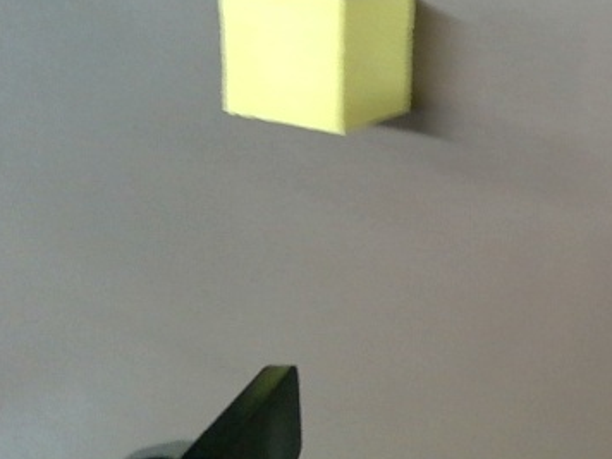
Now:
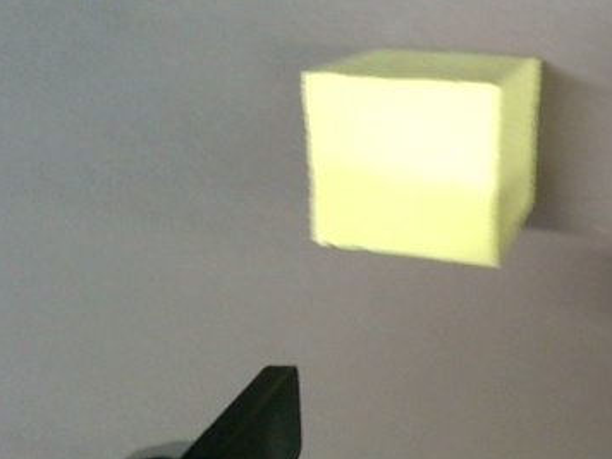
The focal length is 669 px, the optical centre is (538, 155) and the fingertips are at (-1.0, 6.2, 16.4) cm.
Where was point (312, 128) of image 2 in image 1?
[224, 25]
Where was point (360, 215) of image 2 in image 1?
[254, 92]
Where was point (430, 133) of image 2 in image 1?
[299, 30]
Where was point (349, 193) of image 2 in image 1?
[248, 74]
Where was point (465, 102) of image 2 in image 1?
[321, 8]
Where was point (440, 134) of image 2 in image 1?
[306, 32]
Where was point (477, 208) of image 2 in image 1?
[329, 89]
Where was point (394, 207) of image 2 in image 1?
[276, 85]
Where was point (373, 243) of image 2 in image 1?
[263, 113]
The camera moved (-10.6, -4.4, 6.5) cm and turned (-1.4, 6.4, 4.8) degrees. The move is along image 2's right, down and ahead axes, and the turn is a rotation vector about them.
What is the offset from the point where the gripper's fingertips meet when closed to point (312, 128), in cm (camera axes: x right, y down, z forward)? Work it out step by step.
In image 1: (224, 25)
Lens distortion: small
With the camera's turn undone = (224, 25) rotated by (1.4, -6.4, -4.8) degrees = (114, 31)
Parallax in x = 114 - 312 = -198 px
Pixels from centre = 114 - 538 = -424 px
Depth = (focal length * move right - pixels from centre * move ahead) / parallax = (669 * (-10.6) - (-424) * 6.5) / (-198) = (-7091.4 - (-2756)) / (-198) = -4335.4 / (-198) = 21.9 cm
Right of the camera = (x - centre x) * depth / focal length = (312 - 538) * 21.9 / 669 = -7.4 cm
Down from the camera = (y - centre y) * depth / focal length = (128 - 155) * 21.9 / 669 = -0.9 cm
From the fingertips = (right, down, depth) - fingertips = (-7.4, -0.9, 21.9) - (-1.0, 6.2, 16.4) = (-6.4, -7.1, 5.5) cm
Between the fingers? no
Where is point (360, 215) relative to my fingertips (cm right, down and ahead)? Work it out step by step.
In image 1: (254, 92)
Lens distortion: small
With the camera's turn undone = (254, 92) rotated by (1.4, -6.4, -4.8) degrees = (155, 100)
Parallax in x = 155 - 360 = -205 px
Pixels from centre = 155 - 538 = -383 px
Depth = (focal length * move right - pixels from centre * move ahead) / parallax = (669 * (-10.6) - (-383) * 6.5) / (-205) = (-7091.4 - (-2489.5)) / (-205) = -4601.9 / (-205) = 22.4 cm
Right of the camera = (x - centre x) * depth / focal length = (360 - 538) * 22.4 / 669 = -6.0 cm
Down from the camera = (y - centre y) * depth / focal length = (215 - 155) * 22.4 / 669 = 2.0 cm
From the fingertips = (right, down, depth) - fingertips = (-6.0, 2.0, 22.4) - (-1.0, 6.2, 16.4) = (-5.0, -4.2, 6.0) cm
Between the fingers? no
